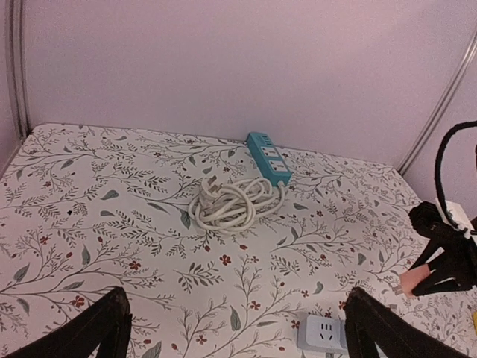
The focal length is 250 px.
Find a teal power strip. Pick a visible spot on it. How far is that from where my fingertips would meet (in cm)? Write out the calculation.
Where the fingertips would meet: pixel (237, 306), depth ≈ 9.3 cm
Teal power strip: pixel (268, 158), depth ≈ 54.1 cm
Forward = object depth − fingertip depth = 54.1 − 9.3 = 44.8 cm
Right of the fingertips ≈ 6.9 cm
Down from the fingertips ≈ -8.8 cm
Distance = √(forward² + right² + down²) = √(44.8² + 6.9² + (-8.8)²) = 46.2 cm
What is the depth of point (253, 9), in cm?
41.9
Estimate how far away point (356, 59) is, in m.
0.528
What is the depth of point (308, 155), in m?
0.673
